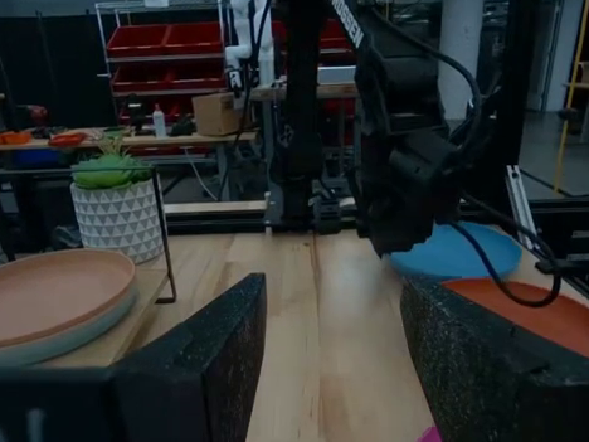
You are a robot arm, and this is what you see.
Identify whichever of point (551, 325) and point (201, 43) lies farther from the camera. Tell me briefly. Point (201, 43), I'd say.
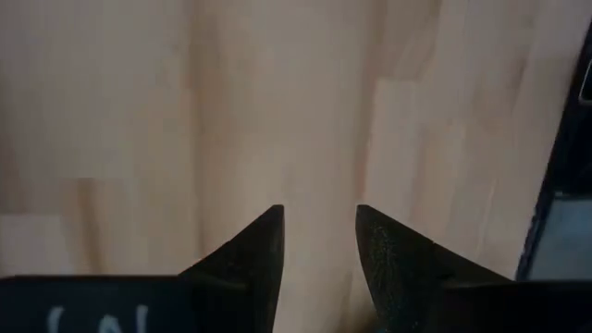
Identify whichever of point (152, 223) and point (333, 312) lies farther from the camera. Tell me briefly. Point (333, 312), I'd say.
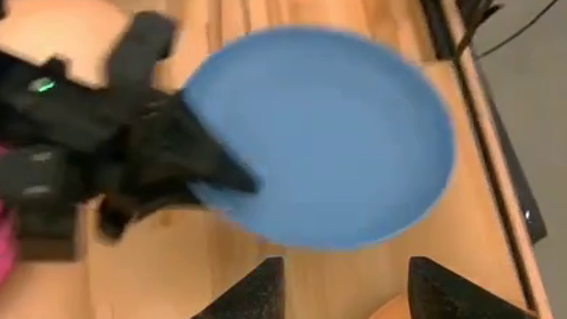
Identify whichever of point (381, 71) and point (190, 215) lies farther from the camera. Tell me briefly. Point (190, 215), I'd say.
